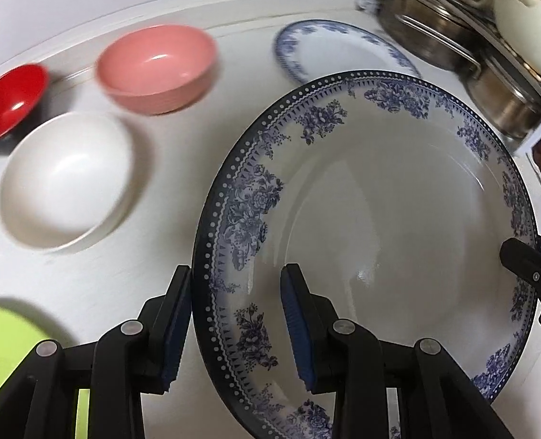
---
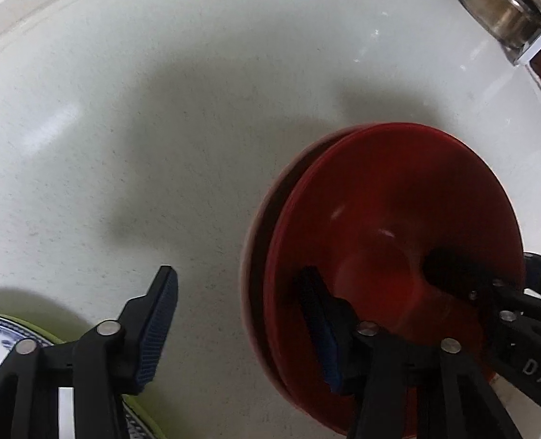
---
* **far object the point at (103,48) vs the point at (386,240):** the point at (103,48)
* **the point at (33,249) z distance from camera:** 5.3 inches
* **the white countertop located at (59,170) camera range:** 5.8 inches
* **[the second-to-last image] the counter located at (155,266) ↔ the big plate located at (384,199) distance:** 6.4 inches
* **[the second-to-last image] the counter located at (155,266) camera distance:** 8.1 inches
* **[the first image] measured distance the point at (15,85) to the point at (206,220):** 12.0 inches
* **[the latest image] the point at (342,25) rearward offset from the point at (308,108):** 1.2 inches
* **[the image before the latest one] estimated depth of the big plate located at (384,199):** 5.7 inches
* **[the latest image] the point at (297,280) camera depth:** 4.5 inches
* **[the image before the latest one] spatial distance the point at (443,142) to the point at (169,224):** 8.0 inches
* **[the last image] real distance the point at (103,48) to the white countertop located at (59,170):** 4.2 inches
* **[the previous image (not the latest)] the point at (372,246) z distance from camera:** 5.4 inches
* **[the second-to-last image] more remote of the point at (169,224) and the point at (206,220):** the point at (169,224)
